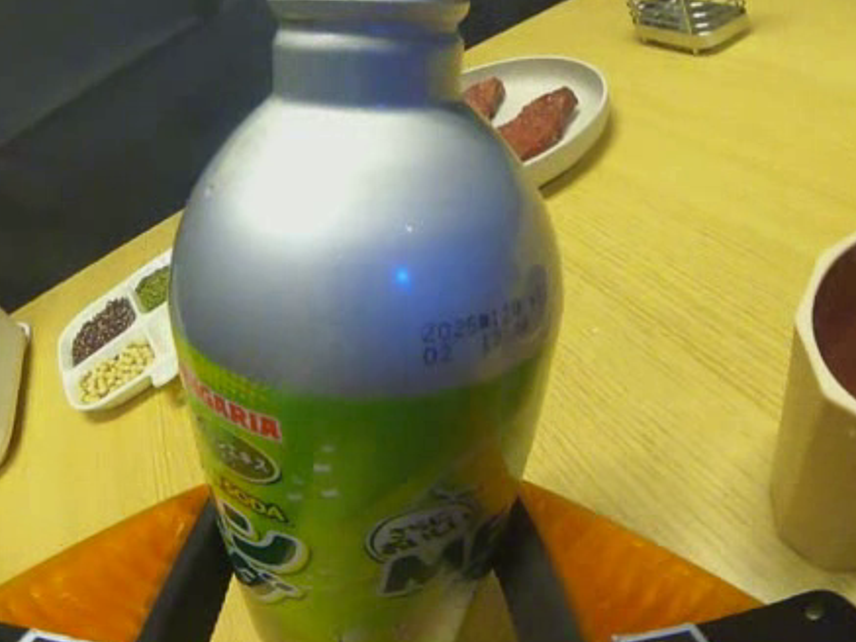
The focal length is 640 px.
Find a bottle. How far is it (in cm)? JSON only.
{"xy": [367, 292], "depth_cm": 7.8}
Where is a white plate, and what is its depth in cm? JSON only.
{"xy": [531, 73], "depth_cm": 51.7}
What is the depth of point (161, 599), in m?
0.09
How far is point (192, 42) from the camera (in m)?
0.65
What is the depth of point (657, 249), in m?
0.31
